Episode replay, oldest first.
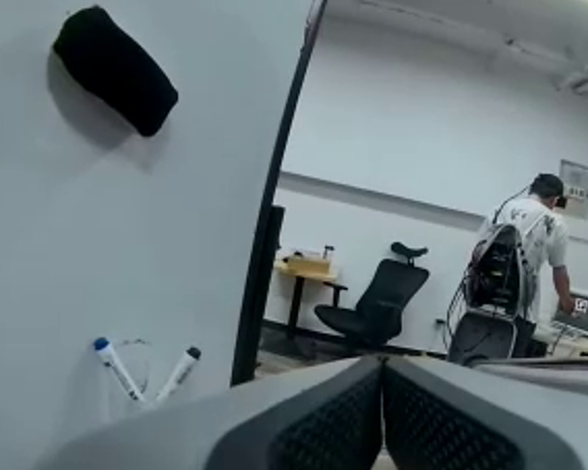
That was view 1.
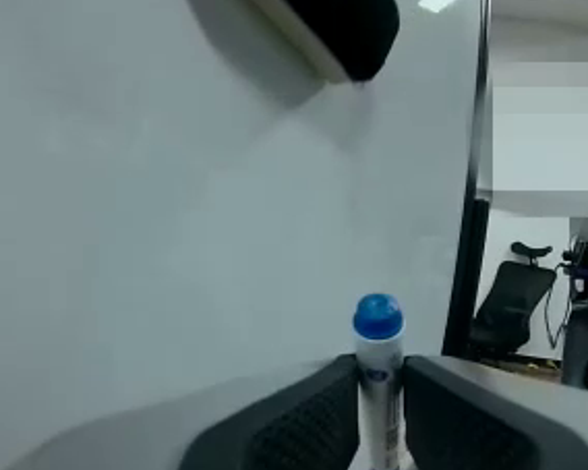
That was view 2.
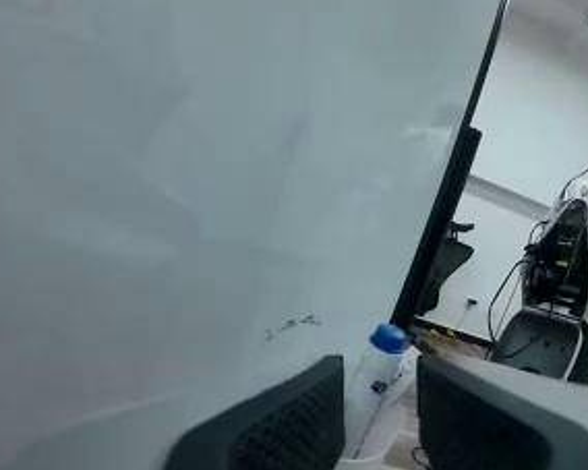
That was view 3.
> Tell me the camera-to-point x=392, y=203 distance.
0.7 feet
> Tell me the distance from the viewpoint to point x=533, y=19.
6.6 feet
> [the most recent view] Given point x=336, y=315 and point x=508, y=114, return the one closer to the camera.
point x=336, y=315
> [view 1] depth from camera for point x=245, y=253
1.5 feet
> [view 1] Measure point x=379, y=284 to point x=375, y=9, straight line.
8.7 feet
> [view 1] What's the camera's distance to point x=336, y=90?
9.3 feet
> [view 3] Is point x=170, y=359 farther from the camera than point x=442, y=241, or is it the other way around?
point x=442, y=241
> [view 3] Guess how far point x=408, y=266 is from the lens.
1.0 feet
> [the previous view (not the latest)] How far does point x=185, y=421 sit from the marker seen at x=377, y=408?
0.3 feet
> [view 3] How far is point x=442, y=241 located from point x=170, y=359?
0.9 feet
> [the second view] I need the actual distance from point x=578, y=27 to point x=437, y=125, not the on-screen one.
11.3 feet
